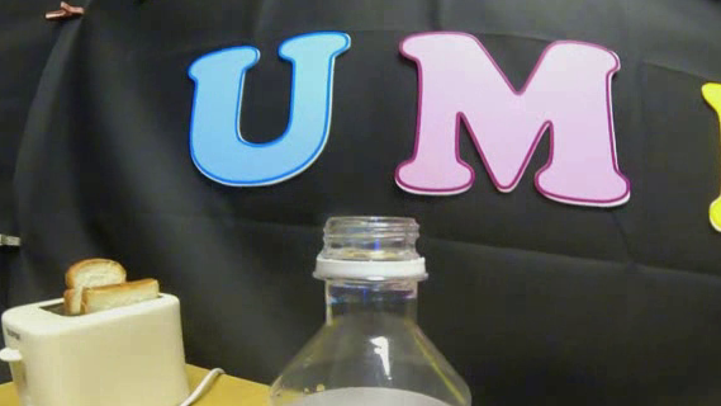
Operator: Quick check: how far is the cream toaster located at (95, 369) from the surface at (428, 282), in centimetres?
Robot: 44.5 cm
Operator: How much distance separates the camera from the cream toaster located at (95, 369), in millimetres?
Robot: 320 mm
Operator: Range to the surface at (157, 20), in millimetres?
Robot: 808 mm
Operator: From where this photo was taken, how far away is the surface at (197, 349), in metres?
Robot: 0.670 m
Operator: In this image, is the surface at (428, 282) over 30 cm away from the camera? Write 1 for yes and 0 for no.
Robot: 1
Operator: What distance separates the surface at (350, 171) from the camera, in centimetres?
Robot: 62.3 cm
